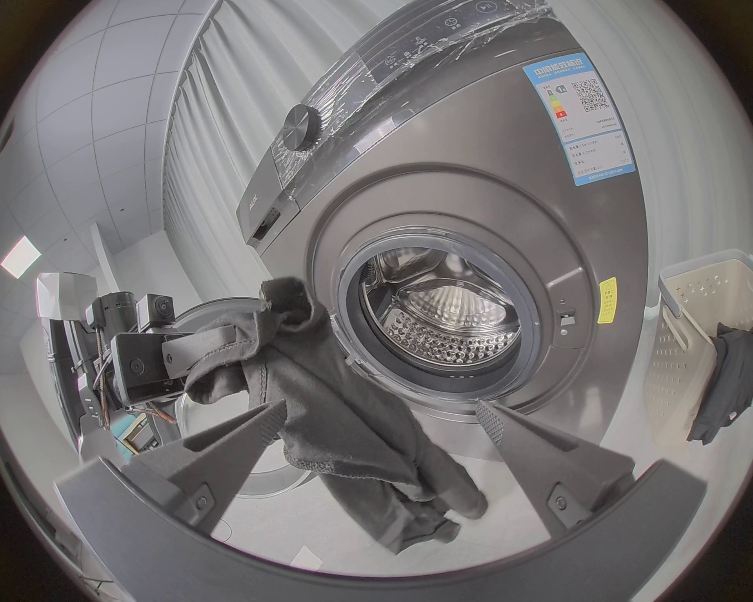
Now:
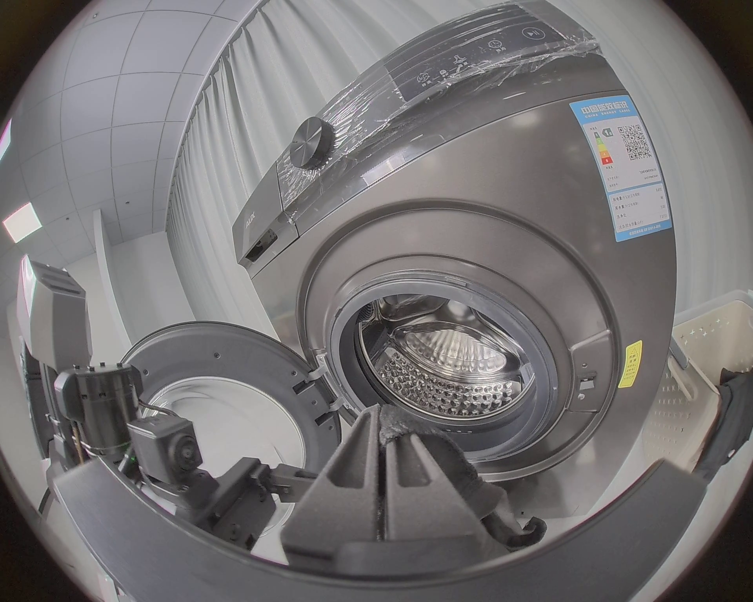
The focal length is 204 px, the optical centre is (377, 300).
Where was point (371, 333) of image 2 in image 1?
[376, 296]
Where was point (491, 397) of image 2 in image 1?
[493, 347]
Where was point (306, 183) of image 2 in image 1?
[300, 163]
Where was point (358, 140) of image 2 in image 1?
[341, 121]
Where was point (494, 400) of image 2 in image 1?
[496, 349]
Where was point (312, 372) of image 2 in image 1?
hidden
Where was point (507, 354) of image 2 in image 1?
[506, 306]
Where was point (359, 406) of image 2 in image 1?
[371, 361]
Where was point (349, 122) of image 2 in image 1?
[331, 105]
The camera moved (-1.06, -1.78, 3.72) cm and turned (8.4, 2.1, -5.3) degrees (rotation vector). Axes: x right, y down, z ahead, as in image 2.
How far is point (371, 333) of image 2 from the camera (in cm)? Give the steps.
In image 1: (376, 296)
Lens distortion: small
With the camera's turn undone = (376, 296) rotated by (-8.4, -2.1, 5.3) degrees = (367, 326)
Disparity in y = 326 - 333 = -7 px, too small to triangulate
Depth: about 56.8 cm
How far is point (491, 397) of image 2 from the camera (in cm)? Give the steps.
In image 1: (493, 347)
Lens distortion: too large to triangulate
Depth: about 44.7 cm
